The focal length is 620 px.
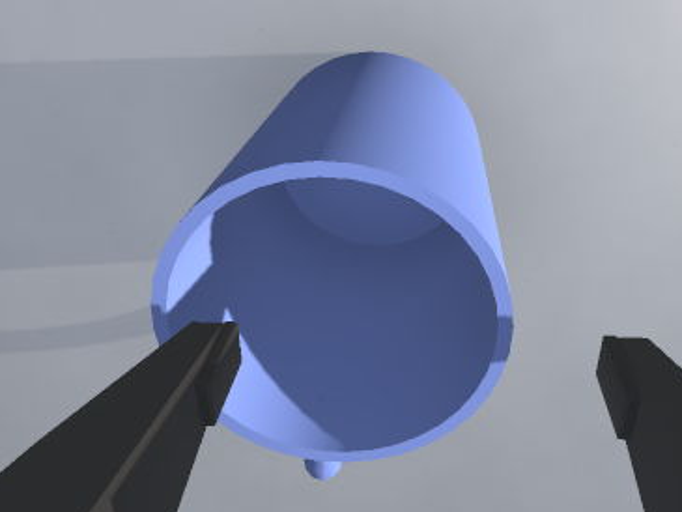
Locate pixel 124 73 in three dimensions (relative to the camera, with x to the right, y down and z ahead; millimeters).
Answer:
(-69, -59, 207)

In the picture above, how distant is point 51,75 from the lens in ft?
0.692

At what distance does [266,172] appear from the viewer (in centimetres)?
11.0

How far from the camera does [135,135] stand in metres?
0.217

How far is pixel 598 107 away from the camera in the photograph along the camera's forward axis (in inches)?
7.45

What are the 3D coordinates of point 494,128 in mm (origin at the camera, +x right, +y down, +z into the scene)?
(51, -43, 198)

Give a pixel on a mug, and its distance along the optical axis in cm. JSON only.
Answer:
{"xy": [350, 268], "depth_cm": 20.7}

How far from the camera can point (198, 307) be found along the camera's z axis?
5.68 inches

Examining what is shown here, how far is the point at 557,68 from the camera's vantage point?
0.607 ft

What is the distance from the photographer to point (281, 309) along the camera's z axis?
17.6 cm

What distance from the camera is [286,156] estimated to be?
11.3 cm
